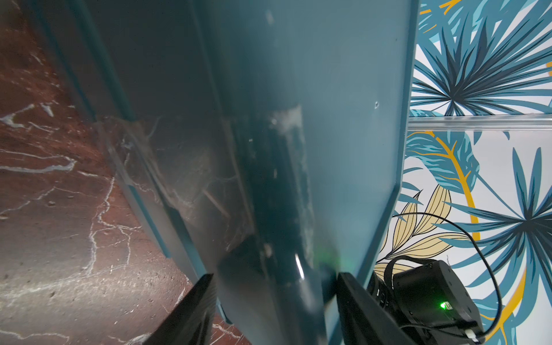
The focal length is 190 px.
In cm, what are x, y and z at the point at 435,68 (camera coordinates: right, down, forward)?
(40.4, -24.3, 48.3)

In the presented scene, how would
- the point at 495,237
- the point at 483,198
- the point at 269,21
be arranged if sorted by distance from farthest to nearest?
the point at 483,198
the point at 495,237
the point at 269,21

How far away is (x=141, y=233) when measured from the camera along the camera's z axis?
0.734 ft

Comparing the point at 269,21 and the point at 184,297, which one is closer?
the point at 269,21

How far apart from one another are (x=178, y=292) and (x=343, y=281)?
0.271 meters

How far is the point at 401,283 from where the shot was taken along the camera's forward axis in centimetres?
24.8

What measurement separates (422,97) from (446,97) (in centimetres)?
5.7

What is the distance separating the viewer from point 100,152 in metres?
0.187

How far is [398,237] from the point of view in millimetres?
638

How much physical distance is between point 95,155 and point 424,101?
78.7 cm

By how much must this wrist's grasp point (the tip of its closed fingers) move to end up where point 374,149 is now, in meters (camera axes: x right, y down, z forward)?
(0.059, -0.063, 0.020)

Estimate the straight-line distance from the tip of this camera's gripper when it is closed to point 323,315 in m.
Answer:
0.025

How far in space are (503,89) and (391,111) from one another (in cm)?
62.7

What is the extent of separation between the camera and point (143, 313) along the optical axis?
0.238 metres

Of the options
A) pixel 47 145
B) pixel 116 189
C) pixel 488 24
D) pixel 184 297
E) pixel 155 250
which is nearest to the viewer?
pixel 184 297

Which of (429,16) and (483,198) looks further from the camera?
(483,198)

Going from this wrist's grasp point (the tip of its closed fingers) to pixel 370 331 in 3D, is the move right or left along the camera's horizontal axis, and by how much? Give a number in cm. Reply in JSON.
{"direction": "right", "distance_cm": 3.2}

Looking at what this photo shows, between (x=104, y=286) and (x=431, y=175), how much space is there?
0.828 metres

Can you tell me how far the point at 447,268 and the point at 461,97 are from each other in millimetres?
534

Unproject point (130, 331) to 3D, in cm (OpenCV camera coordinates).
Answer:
(-17.2, 17.8, 23.0)

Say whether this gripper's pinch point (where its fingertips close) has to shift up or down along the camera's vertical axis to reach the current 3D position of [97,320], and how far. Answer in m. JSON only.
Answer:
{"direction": "down", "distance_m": 0.097}

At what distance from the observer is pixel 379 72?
0.335 feet

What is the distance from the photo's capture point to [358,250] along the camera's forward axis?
12.0 centimetres

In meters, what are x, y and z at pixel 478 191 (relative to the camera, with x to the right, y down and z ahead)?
(0.595, 0.054, 0.562)

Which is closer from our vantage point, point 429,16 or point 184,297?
point 184,297

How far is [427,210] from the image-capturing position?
0.615 meters

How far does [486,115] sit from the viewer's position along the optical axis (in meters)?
0.577
